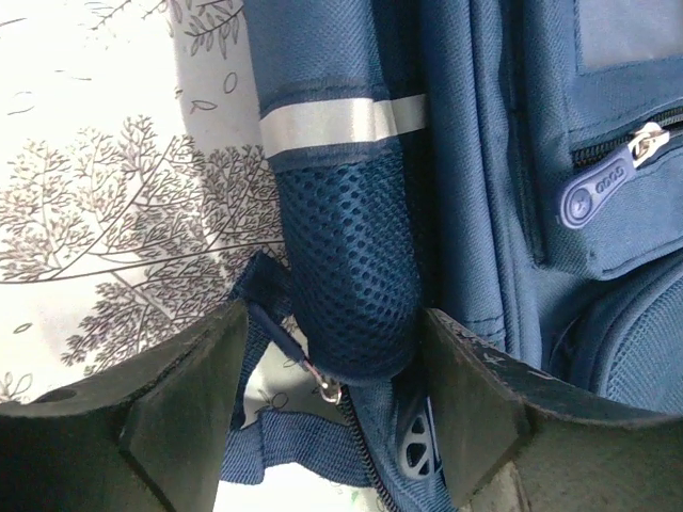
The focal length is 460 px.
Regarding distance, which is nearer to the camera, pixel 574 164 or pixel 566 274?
pixel 574 164

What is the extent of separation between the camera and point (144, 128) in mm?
136

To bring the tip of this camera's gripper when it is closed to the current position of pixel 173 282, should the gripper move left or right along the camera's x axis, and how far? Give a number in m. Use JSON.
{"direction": "left", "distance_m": 0.050}

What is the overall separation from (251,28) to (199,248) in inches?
2.69

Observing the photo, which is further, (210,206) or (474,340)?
(210,206)

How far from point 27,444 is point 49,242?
107mm

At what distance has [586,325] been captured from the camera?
15.6 centimetres

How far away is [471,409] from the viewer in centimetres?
6.9

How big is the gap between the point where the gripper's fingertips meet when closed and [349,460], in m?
0.07

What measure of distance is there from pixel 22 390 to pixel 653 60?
0.725 feet

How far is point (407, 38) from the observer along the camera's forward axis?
13.2 cm

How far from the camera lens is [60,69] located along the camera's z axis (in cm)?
12.2

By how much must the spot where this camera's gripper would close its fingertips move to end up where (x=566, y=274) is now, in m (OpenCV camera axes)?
(0.078, -0.014, 0.003)

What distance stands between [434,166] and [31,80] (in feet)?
0.37

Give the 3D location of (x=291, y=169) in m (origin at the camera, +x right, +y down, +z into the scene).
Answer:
(-0.013, -0.022, 0.117)

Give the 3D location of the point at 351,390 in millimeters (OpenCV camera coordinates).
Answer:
(3, 40, 134)

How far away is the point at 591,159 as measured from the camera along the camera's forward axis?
0.430ft

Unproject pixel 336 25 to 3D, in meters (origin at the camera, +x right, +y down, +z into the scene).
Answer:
(-0.001, -0.055, 0.109)

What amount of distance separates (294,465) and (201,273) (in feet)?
0.28

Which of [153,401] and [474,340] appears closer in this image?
[153,401]

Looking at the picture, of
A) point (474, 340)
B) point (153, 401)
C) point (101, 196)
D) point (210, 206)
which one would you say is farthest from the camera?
point (210, 206)

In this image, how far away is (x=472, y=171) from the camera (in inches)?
5.07

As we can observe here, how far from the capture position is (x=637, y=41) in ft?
0.50

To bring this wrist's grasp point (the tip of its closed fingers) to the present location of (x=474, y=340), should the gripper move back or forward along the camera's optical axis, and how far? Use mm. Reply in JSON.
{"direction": "back", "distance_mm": 39}

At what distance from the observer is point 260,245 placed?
0.16 meters

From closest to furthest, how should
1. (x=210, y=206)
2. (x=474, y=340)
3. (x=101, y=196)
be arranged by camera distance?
(x=474, y=340) → (x=101, y=196) → (x=210, y=206)

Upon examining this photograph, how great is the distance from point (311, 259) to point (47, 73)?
0.281 ft
